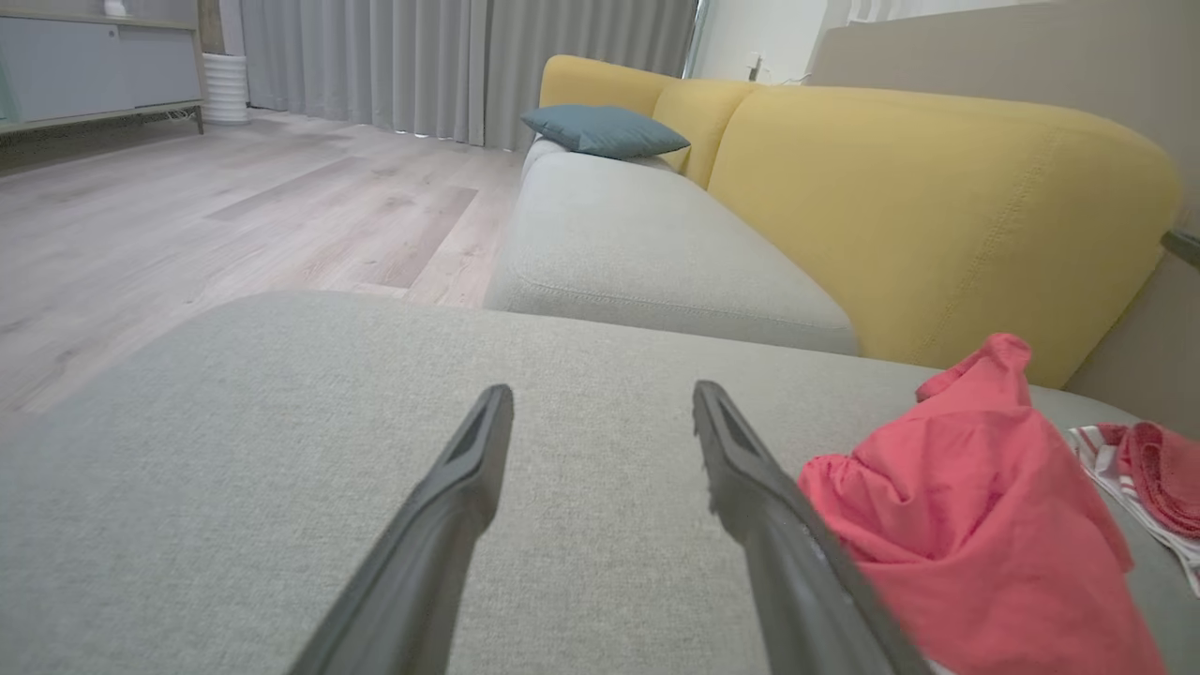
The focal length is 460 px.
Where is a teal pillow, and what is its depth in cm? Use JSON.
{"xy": [610, 132], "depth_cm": 157.1}
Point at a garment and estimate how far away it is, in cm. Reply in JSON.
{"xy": [960, 504], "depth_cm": 19.5}
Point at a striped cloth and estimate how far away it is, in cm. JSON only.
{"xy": [1093, 442], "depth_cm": 35.5}
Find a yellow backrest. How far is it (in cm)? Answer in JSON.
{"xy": [968, 212], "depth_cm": 58.5}
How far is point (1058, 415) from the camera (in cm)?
45.7
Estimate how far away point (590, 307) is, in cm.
60.7
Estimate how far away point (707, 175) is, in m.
1.616
